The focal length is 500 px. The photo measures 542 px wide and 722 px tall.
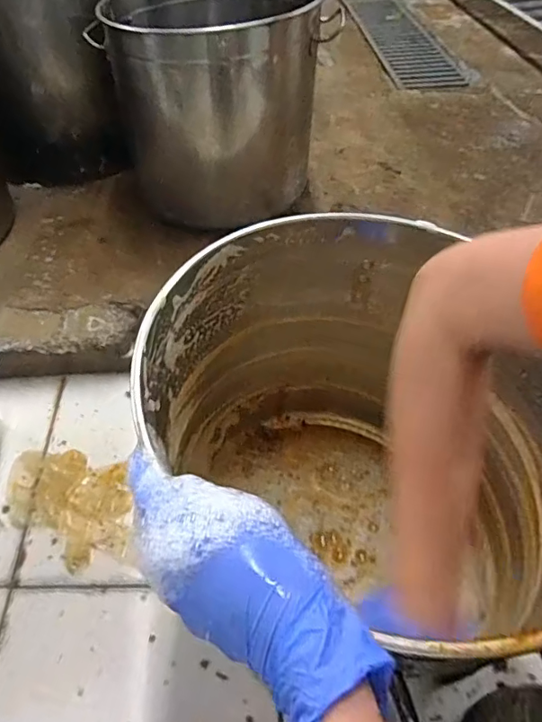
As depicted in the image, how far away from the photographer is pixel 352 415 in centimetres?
74.9

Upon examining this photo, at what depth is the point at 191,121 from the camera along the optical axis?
2.795ft

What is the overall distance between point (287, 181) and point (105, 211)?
15.84 inches

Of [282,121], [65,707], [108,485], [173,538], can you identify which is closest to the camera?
[173,538]

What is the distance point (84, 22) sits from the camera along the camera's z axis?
84.0cm

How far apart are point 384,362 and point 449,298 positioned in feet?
1.019

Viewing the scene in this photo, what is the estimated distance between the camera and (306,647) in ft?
0.853

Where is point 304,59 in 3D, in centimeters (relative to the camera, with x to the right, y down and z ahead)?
(5.9, -52.3, 78.6)

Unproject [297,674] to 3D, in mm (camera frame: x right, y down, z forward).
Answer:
(7, 129, 256)

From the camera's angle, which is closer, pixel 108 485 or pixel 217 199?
pixel 108 485

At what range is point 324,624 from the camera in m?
0.264

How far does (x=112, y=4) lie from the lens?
2.666 feet

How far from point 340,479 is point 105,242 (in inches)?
24.54

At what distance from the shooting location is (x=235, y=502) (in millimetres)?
300

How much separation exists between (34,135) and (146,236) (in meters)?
0.421

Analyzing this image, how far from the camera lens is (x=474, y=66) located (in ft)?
4.927

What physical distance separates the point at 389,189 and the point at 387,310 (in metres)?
0.572

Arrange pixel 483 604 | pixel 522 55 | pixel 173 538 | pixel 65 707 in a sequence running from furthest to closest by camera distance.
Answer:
pixel 522 55, pixel 483 604, pixel 65 707, pixel 173 538

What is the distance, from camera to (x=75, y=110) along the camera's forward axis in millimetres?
1023

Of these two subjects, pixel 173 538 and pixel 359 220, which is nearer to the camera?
pixel 173 538

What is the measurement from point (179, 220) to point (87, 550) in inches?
23.86

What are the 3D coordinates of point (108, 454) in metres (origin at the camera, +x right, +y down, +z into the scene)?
(-0.240, 0.125, 0.738)

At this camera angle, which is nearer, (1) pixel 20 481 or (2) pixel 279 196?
(1) pixel 20 481
